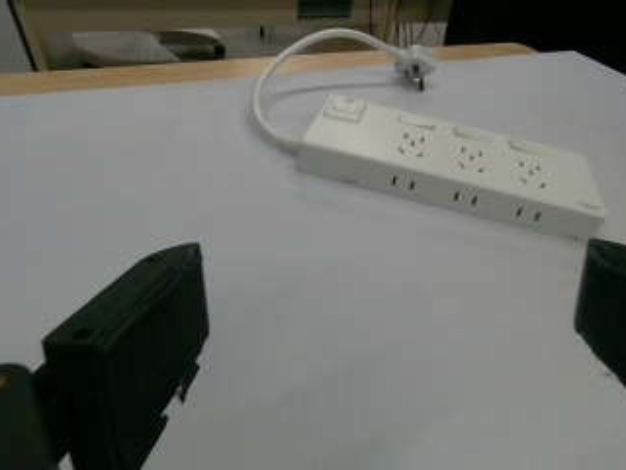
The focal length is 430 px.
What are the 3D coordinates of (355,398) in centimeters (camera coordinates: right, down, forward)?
(1.9, 7.2, 18.6)

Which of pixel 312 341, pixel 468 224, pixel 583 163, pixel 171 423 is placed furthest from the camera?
pixel 583 163

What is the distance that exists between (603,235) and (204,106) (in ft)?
1.08

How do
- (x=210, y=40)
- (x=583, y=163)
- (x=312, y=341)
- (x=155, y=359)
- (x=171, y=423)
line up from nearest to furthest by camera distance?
(x=155, y=359) < (x=171, y=423) < (x=312, y=341) < (x=583, y=163) < (x=210, y=40)

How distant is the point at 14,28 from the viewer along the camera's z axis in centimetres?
117.3

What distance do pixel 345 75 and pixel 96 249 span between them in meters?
0.31

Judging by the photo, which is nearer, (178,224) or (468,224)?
(178,224)

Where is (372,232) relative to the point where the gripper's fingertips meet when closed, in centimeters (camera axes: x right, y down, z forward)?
(2.0, -0.9, 15.8)

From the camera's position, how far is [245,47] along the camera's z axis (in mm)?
2220

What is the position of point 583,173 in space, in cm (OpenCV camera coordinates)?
(20.3, -4.6, 30.1)

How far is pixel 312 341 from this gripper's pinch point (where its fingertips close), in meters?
0.11

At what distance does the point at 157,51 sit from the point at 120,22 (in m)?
0.45

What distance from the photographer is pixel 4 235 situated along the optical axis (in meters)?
0.24

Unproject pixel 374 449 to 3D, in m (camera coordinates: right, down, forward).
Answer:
(0.025, 0.087, 0.170)

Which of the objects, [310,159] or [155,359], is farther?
[310,159]

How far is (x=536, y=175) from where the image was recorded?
0.29 meters

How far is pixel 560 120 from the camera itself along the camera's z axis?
1.394 ft

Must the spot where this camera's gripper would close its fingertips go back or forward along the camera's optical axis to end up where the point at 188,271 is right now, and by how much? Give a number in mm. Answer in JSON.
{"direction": "back", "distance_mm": 27}

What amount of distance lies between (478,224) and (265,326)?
164 millimetres

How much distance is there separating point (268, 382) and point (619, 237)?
0.873 feet

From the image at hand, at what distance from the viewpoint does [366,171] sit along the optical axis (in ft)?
0.96

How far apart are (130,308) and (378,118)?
0.962ft

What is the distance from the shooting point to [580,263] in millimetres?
264

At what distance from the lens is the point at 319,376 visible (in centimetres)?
19.3

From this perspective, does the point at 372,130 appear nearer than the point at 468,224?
No

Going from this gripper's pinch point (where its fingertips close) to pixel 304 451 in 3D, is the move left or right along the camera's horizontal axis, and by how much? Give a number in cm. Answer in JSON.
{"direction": "left", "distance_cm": 2.2}

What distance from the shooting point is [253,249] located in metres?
0.25
